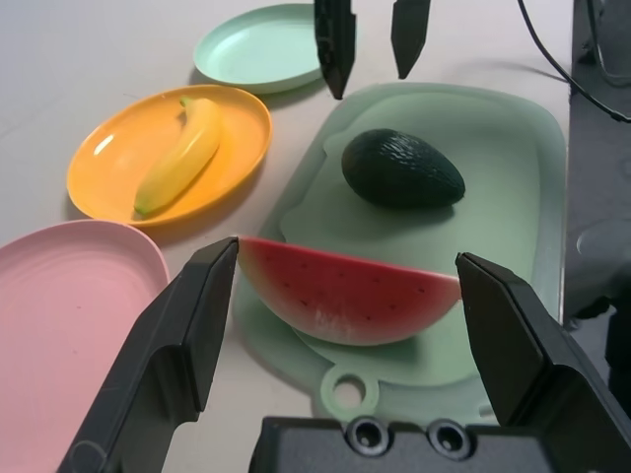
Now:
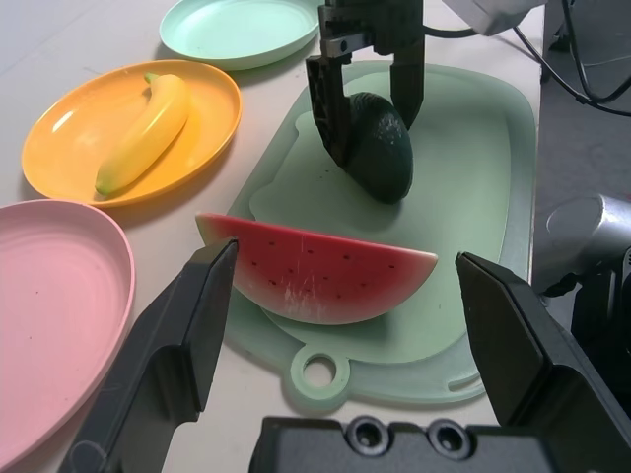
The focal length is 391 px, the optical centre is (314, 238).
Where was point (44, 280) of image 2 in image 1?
[86, 296]
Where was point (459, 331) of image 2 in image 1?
hidden
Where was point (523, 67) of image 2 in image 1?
[551, 87]
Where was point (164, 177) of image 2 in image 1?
[198, 198]
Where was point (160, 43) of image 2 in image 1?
[194, 69]
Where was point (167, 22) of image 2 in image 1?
[200, 49]
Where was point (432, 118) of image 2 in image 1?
[459, 139]
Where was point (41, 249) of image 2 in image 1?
[84, 267]
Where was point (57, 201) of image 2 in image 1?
[99, 221]
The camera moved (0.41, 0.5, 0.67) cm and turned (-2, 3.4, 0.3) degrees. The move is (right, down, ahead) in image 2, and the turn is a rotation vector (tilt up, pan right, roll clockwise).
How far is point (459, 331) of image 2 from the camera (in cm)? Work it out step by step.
In image 1: hidden, so can't triangulate
Estimated depth ≈ 22.5 cm
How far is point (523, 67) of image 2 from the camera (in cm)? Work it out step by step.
In image 1: (551, 87)
Lens distortion: small
Corrected for the turn = (551, 87) rotated by (2, -3.4, -0.3) degrees = (523, 75)
Parallax in y = 75 - 67 = 8 px, too small to triangulate
Estimated depth ≈ 37.0 cm
